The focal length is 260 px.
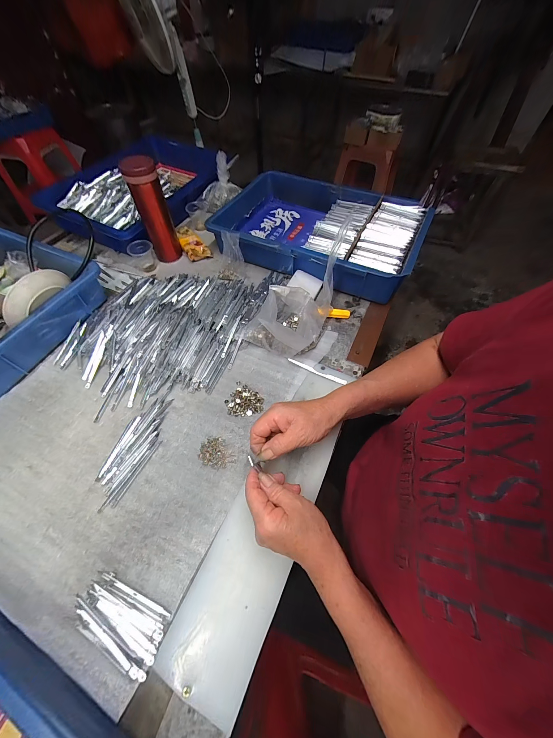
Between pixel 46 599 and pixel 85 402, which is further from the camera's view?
pixel 85 402

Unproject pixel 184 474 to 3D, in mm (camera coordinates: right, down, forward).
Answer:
(-126, 144, 356)

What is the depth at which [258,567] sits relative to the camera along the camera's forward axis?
0.959 ft

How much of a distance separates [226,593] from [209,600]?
0.063ft

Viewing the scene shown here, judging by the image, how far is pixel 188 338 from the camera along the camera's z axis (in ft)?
1.443

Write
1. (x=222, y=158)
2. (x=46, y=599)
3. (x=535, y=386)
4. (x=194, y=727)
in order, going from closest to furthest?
1. (x=535, y=386)
2. (x=194, y=727)
3. (x=46, y=599)
4. (x=222, y=158)

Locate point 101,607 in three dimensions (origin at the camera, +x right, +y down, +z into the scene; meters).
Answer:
(-0.182, 0.248, 0.271)

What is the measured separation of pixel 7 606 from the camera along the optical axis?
27.4 centimetres

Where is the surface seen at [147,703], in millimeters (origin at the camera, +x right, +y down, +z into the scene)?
(-121, 315, 245)

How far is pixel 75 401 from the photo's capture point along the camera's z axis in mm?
411

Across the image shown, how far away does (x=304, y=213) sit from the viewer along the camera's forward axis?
682mm

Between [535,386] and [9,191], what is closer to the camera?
[535,386]

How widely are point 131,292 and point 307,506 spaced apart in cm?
50.6

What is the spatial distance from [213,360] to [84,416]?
212mm

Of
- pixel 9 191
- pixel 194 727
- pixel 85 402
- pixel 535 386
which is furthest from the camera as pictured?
pixel 9 191

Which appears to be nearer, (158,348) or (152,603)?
(152,603)

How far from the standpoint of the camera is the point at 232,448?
37.4 cm

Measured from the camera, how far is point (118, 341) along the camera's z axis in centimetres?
44.1

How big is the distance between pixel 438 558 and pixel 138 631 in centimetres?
30.1

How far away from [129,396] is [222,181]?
573 mm

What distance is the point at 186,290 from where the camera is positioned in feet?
1.673

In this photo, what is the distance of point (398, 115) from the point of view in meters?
1.129

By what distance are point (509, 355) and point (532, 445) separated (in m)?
0.076
